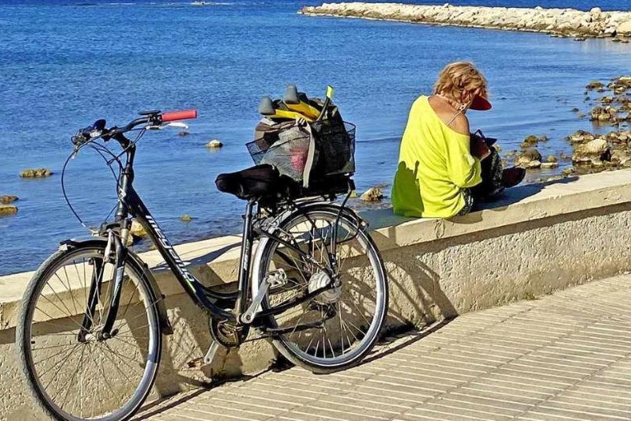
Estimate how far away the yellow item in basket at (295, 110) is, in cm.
538.7
